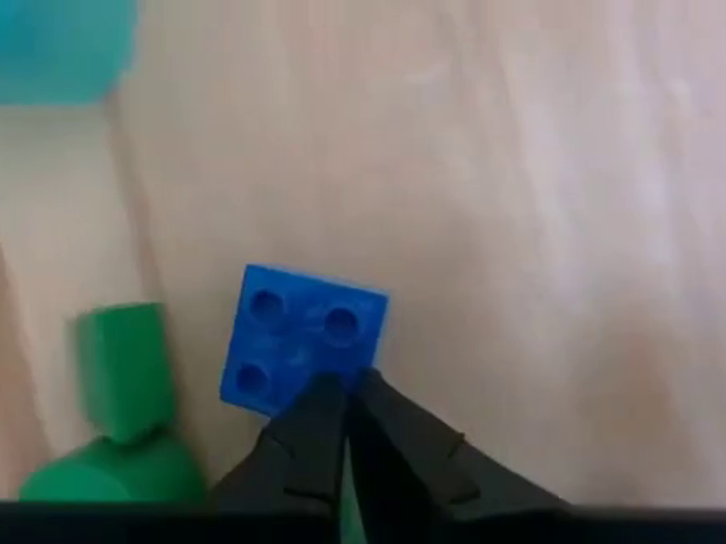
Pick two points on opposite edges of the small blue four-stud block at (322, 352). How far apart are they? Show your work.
Physical size ≈ 2.9 cm
Opposite edges: (232, 333), (372, 363)
Size in the image = √((372 - 232)² + (363 - 333)²) = 143 px
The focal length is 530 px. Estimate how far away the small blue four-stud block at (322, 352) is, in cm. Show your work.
Depth = focal length · physical size / size in the image = 530 · 2.9 / 143 = 10.7 cm
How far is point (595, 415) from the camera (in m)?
0.114
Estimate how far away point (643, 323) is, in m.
0.111
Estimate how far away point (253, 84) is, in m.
0.121
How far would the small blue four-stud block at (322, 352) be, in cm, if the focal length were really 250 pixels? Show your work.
Depth = focal length · physical size / size in the image = 250 · 2.9 / 143 = 5.1 cm
